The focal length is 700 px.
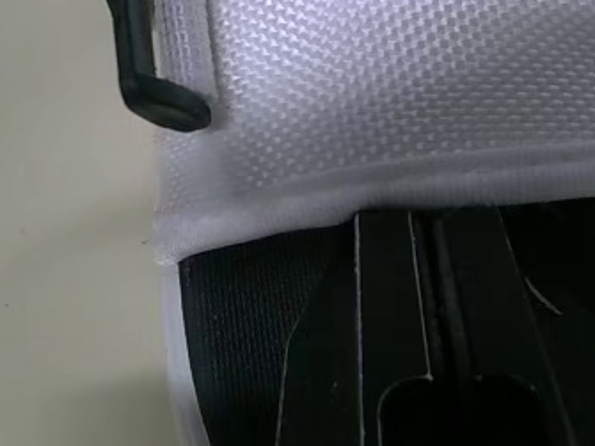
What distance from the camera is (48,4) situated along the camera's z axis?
123mm

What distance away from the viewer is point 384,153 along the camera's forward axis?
85 millimetres

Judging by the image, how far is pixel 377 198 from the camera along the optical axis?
0.085m

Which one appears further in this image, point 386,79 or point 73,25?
point 73,25

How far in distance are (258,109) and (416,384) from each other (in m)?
0.045

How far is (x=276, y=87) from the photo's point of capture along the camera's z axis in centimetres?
9.1

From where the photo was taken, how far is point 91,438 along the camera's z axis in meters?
0.107

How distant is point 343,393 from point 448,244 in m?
0.021

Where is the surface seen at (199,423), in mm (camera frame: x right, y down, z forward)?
(-14, 28, 103)

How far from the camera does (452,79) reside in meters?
0.083

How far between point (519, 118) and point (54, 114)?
7.5 cm

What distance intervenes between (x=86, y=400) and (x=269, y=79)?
5.5cm

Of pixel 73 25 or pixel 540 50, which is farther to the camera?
pixel 73 25

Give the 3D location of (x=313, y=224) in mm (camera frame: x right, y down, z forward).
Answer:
(2, 0, 91)

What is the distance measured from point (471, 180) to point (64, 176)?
0.065 meters

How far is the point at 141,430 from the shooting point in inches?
4.19

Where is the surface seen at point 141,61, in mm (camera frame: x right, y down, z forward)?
(-18, -19, 82)

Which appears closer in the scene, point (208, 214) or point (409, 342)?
point (409, 342)

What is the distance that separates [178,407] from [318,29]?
58mm

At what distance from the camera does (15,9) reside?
124 millimetres

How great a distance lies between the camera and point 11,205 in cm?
11.4
